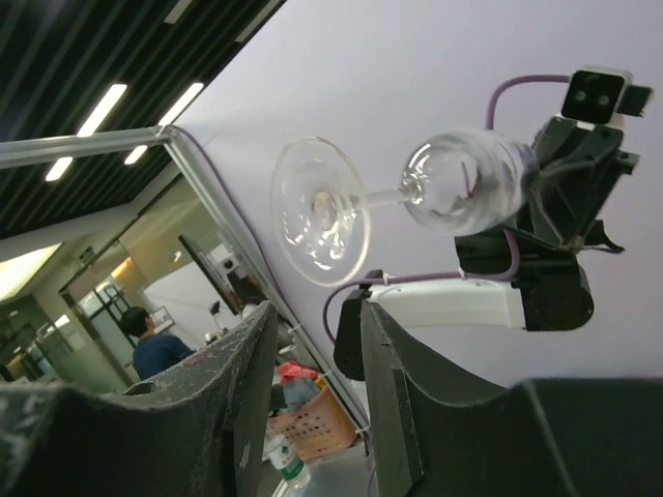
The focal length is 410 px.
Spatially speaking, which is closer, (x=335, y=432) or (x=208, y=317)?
(x=335, y=432)

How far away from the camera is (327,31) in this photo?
746 millimetres

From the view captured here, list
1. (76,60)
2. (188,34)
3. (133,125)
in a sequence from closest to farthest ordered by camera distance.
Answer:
(76,60), (188,34), (133,125)

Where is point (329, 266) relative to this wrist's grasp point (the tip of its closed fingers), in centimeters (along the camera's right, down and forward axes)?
(0.3, -1.3, 4.3)

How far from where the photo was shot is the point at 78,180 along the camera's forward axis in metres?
3.664

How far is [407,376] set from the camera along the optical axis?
0.079 metres

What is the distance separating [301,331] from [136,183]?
4.077 meters

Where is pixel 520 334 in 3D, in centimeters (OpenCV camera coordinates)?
(37.4, 16.4, 79.9)

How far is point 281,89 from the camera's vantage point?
32.41 inches

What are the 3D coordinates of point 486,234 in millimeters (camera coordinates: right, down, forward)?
(157, -18, 411)

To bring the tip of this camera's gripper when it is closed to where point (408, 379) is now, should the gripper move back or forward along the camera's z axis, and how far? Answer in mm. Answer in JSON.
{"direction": "back", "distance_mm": 71}

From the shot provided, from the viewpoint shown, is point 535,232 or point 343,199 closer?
point 343,199

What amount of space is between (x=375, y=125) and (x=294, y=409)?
2.370 ft

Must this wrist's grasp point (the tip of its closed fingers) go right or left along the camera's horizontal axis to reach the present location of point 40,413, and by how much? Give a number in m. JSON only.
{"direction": "left", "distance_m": 0.020}

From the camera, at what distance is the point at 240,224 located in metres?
0.980

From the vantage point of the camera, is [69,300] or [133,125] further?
[69,300]

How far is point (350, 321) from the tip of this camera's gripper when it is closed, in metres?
0.375

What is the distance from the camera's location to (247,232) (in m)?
0.984

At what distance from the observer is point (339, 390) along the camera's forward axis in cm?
104.8

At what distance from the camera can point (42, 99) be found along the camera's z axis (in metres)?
2.437

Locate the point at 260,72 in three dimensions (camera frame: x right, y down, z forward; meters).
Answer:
(-0.146, -0.368, 0.830)

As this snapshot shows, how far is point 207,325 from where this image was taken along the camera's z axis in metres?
3.908

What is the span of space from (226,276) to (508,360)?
0.669 metres

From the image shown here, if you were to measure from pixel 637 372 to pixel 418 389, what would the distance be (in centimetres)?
87.6

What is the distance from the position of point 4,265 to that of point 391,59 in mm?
4674

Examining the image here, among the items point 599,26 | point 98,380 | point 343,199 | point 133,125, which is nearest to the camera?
point 343,199

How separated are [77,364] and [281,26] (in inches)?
209.08
